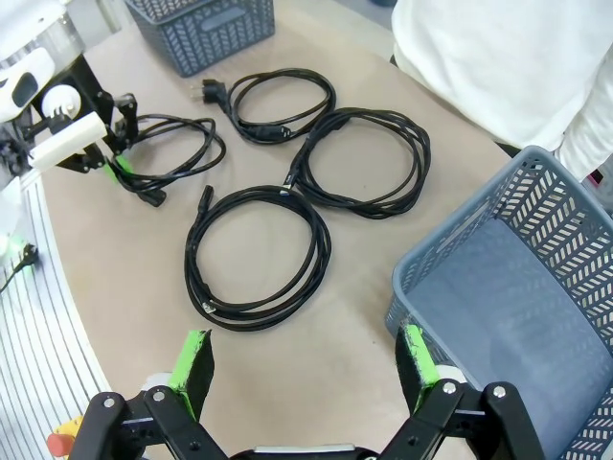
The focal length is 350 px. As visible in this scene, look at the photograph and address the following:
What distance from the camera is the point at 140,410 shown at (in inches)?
3.35

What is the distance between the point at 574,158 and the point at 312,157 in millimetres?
405

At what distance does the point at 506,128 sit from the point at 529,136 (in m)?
0.04

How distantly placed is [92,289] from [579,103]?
0.71 m

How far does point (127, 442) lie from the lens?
0.08 m

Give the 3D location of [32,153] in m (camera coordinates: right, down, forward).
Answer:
(-0.240, -0.074, 0.227)

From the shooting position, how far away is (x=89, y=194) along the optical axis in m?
0.45

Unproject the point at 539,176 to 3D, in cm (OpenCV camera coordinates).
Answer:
(24.1, -6.4, 29.7)

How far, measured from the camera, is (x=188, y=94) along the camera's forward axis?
0.52 metres

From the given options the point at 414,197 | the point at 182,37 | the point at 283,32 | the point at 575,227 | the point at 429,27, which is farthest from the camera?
the point at 283,32

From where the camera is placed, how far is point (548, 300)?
0.34 m

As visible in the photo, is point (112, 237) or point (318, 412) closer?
point (318, 412)

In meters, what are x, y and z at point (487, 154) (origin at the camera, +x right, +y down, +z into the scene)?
(0.253, -0.117, 0.430)

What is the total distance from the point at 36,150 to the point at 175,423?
0.28 meters

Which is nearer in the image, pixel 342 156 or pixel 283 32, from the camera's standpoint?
pixel 342 156

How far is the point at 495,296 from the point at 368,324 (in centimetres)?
15.0

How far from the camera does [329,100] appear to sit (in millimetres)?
473

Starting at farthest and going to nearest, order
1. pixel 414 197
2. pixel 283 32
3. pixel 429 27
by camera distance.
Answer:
1. pixel 283 32
2. pixel 429 27
3. pixel 414 197

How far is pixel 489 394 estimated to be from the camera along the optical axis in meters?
0.09

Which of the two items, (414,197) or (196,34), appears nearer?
(414,197)

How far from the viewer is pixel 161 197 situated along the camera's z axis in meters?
0.42

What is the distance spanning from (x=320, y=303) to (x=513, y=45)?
408 mm

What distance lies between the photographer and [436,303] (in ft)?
1.15
